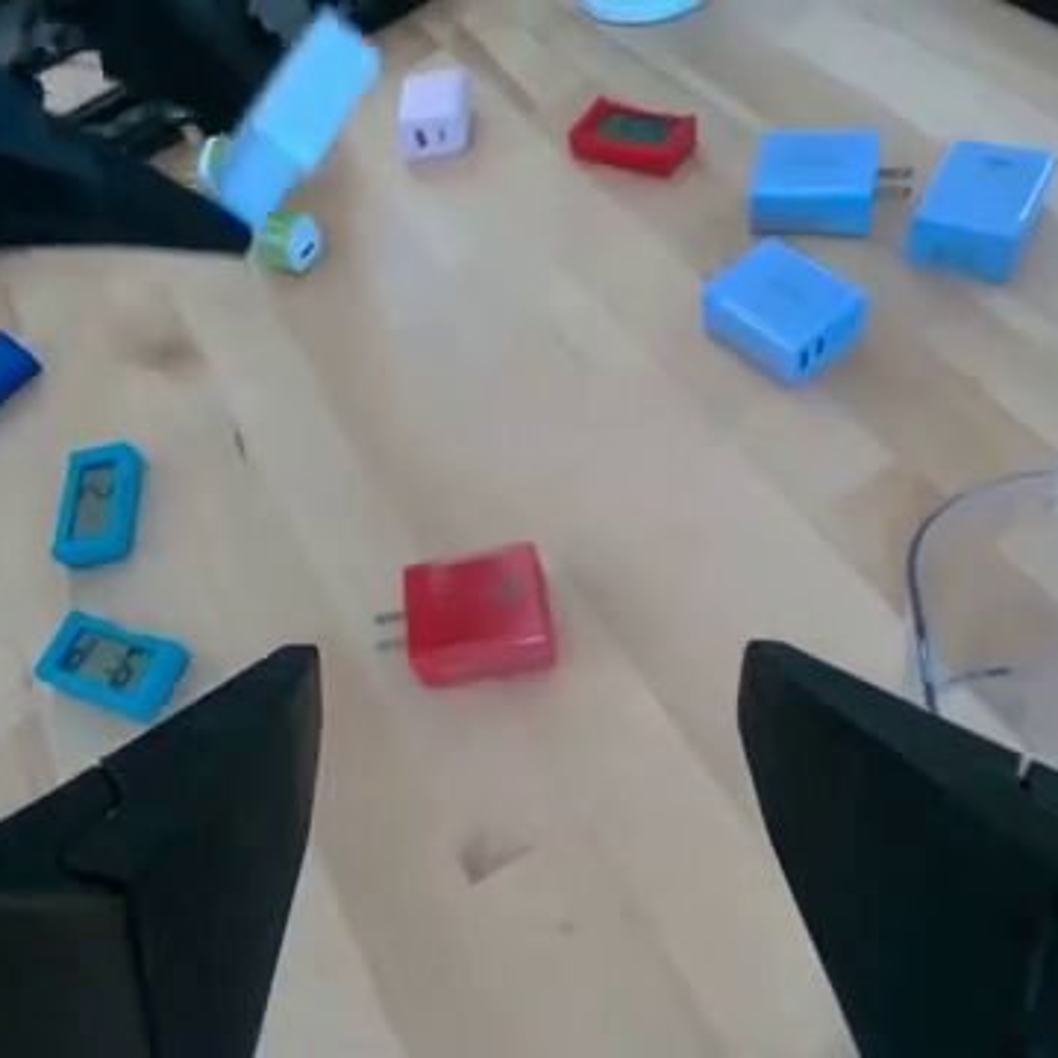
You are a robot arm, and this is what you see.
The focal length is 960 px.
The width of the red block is 6 cm.
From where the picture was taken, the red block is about 37 cm away.
